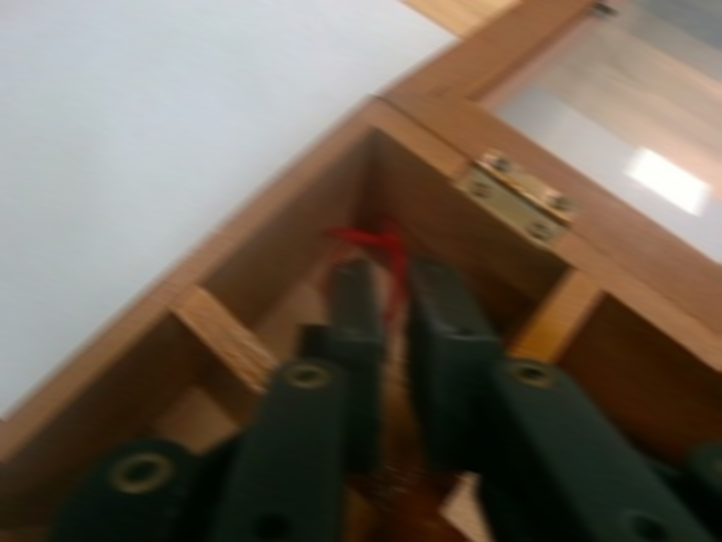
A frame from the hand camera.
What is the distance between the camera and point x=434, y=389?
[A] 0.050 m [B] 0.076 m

[B] 0.076 m

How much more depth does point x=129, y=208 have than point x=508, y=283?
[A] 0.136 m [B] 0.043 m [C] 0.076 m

[B] 0.043 m

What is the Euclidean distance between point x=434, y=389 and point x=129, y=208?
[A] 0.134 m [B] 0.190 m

[A] 0.134 m

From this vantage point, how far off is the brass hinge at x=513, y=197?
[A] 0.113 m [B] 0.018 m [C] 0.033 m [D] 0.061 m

[A] 0.113 m

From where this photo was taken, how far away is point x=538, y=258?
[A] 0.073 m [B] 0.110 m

[B] 0.110 m

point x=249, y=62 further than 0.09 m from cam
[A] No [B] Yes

[B] Yes

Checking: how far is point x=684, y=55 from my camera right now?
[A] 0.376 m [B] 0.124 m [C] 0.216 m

[C] 0.216 m

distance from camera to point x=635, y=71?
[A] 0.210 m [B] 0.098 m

[A] 0.210 m

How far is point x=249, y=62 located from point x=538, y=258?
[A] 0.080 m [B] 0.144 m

[B] 0.144 m

